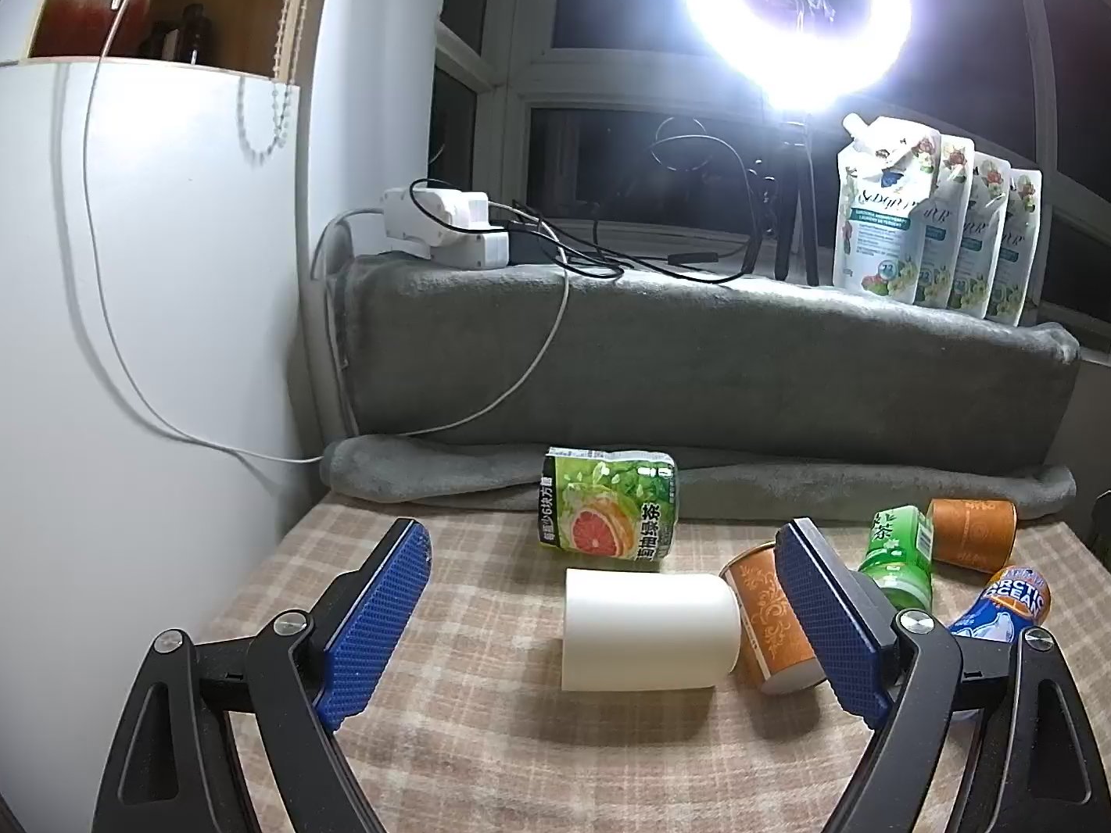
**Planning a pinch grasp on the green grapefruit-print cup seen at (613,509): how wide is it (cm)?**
9.8 cm

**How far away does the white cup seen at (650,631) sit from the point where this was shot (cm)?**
22.8 cm

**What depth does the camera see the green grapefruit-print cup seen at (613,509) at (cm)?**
32.6 cm

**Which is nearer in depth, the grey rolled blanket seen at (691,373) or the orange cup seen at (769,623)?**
the orange cup

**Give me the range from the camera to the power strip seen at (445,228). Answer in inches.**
15.1 in

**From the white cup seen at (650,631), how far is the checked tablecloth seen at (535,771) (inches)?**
4.0 in

